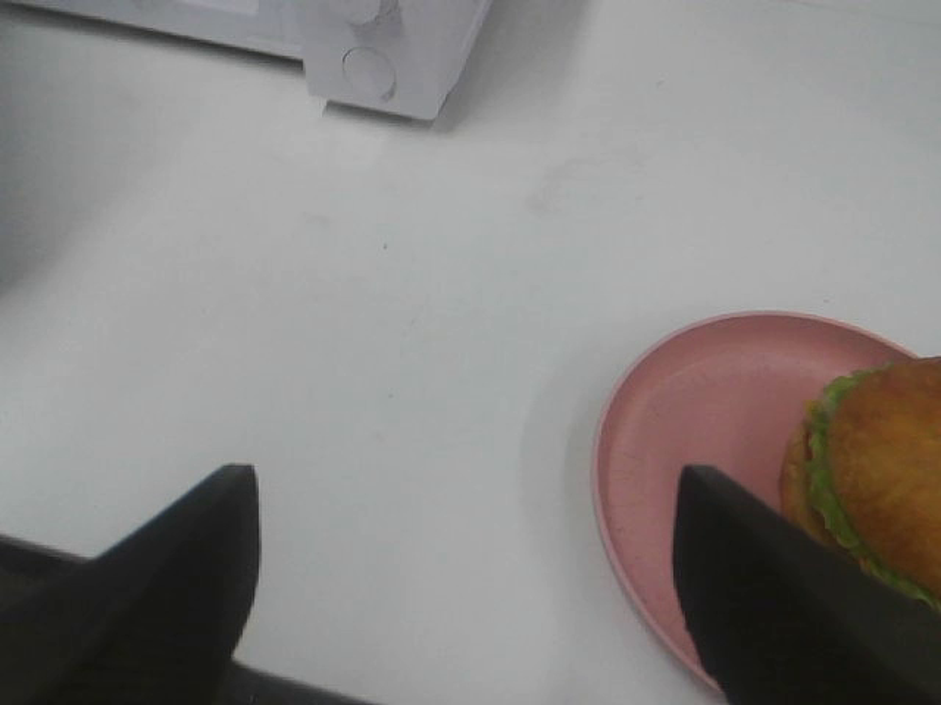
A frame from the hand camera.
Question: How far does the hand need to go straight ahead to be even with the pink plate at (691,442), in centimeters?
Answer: The pink plate at (691,442) is 22.2 cm ahead.

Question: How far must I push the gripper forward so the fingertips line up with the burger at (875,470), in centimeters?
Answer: Approx. 12.5 cm.

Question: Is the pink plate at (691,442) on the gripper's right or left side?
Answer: Looks like right.

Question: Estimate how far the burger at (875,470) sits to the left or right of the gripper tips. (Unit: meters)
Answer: Just about 0.147 m to the right.

